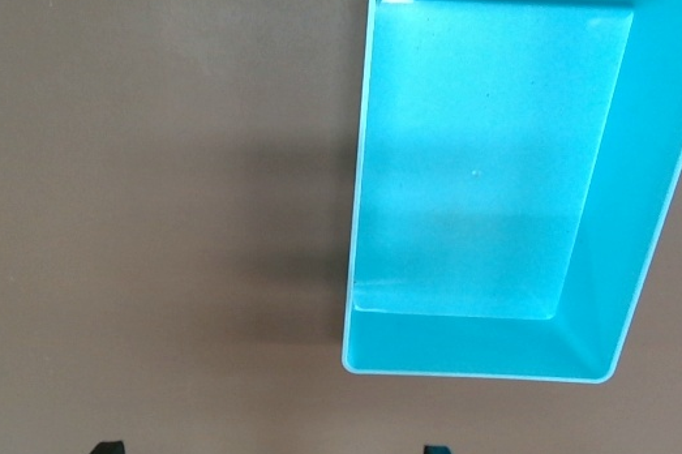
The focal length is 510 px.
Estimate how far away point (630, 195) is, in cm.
42.1
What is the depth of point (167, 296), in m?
0.530
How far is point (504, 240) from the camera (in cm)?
50.1
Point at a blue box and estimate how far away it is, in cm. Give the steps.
Pixel: (533, 97)
Endpoints: (359, 156), (677, 179)
Apparent span = √((677 − 359)² + (179 − 156)²) = 319 px
True span ≈ 25.3 cm
Depth = focal length × true span ÷ apparent span = 510 × 25.3 ÷ 319 = 40.4 cm
